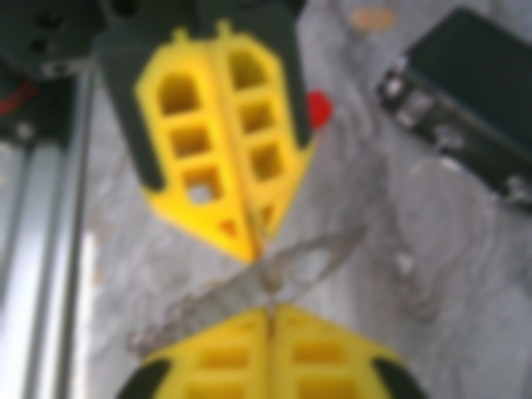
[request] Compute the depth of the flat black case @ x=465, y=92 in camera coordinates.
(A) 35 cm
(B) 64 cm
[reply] A
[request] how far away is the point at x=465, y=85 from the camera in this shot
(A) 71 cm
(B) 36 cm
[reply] B
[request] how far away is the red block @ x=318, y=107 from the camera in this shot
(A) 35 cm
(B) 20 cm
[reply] A
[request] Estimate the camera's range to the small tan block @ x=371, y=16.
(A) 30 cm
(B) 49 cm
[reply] B
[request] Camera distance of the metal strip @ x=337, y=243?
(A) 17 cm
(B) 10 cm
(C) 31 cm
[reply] C
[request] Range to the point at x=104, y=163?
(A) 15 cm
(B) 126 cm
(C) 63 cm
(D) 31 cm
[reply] D
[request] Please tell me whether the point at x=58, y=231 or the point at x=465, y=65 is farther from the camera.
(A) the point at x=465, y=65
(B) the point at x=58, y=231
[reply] A
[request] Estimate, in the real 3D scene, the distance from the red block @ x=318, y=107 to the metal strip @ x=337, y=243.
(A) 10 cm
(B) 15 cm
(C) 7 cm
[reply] B
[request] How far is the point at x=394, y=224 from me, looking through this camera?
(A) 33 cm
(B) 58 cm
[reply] A
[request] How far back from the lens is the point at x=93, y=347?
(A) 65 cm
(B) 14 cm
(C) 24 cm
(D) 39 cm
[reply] C
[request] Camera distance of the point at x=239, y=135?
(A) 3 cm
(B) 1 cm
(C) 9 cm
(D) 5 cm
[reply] C
